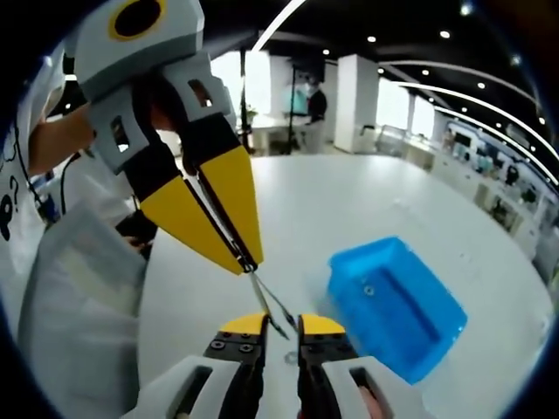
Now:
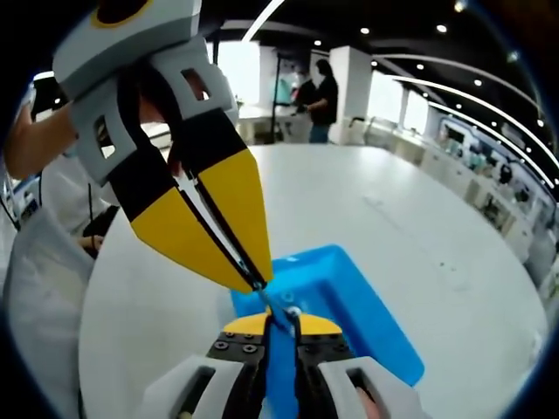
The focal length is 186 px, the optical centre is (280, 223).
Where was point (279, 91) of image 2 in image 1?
[296, 101]
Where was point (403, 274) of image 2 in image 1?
[434, 262]
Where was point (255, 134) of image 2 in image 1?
[270, 144]
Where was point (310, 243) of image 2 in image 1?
[364, 239]
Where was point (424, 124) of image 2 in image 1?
[431, 129]
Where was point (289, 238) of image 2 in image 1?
[347, 236]
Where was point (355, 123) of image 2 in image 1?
[366, 131]
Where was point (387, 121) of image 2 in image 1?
[396, 129]
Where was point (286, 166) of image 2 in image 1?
[322, 175]
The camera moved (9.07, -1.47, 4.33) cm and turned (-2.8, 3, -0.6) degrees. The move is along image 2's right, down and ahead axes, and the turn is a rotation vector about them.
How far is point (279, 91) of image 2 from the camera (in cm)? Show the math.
Same point in image 1: (296, 101)
Lens distortion: too large to triangulate
Depth ≈ 151.9 cm
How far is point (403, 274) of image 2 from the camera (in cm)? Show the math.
Same point in image 1: (434, 262)
Lens distortion: too large to triangulate
Depth ≈ 23.4 cm
